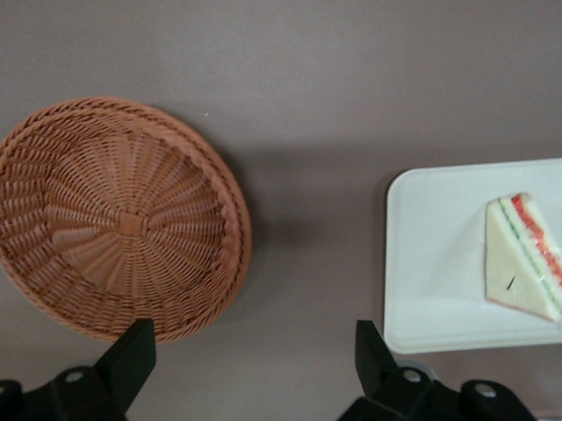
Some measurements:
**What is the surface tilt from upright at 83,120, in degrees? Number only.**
24

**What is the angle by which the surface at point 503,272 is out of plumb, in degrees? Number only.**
6

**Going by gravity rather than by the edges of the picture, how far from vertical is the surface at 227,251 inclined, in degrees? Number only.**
30

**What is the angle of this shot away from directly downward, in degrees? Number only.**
17

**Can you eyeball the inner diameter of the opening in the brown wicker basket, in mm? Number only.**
269

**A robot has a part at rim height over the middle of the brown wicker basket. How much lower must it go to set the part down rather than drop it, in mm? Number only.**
45

